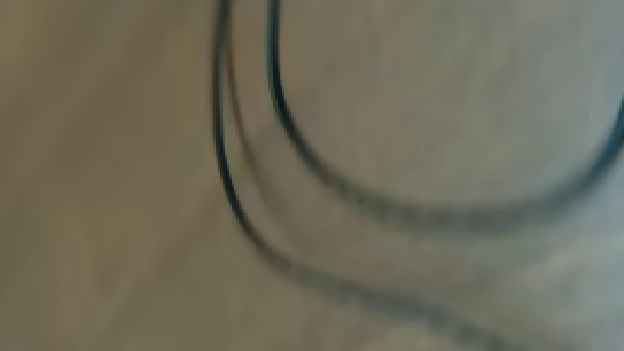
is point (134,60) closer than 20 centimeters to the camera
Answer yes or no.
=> No.
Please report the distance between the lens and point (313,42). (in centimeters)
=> About 34.1 centimeters.
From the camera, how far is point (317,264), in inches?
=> About 13.4 inches.
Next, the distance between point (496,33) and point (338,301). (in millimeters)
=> About 134 millimeters.
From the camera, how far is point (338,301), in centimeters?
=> About 33.4 centimeters.
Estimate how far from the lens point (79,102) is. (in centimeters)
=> About 46.2 centimeters.
